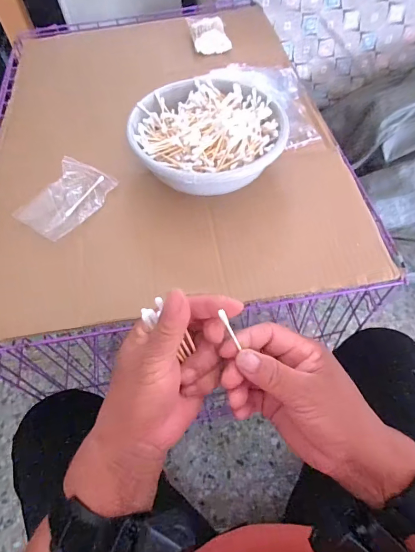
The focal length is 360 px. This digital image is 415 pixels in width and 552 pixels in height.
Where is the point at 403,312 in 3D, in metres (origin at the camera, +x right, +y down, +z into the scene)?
(0.552, 0.103, 1.021)

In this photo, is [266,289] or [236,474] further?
[236,474]

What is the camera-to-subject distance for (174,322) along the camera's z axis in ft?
0.80

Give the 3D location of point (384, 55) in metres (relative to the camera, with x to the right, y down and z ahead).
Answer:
(0.437, -0.545, 0.896)

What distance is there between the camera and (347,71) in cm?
91.7

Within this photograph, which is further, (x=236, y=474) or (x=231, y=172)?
(x=236, y=474)

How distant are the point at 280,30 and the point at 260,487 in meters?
1.02

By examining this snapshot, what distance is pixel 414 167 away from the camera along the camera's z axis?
810 millimetres

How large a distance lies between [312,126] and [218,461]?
2.367 feet

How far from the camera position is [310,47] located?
852 millimetres

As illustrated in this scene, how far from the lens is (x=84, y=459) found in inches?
10.07

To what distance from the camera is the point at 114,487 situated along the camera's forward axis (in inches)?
9.72

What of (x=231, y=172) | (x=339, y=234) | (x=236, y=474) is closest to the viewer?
(x=231, y=172)

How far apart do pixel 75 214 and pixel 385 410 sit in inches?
19.22

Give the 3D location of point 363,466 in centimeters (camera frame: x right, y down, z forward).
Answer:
(11.0, 13.4, 25.5)

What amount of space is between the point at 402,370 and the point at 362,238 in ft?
0.68

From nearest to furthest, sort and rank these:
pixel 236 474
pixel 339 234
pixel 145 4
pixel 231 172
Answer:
pixel 231 172 → pixel 339 234 → pixel 236 474 → pixel 145 4

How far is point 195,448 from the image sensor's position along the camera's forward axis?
33.06 inches

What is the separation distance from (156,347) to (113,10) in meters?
1.13

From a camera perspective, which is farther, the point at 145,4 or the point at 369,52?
the point at 145,4

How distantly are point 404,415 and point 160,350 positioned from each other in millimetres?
406

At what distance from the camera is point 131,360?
0.25 metres

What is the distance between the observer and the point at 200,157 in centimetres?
42.0
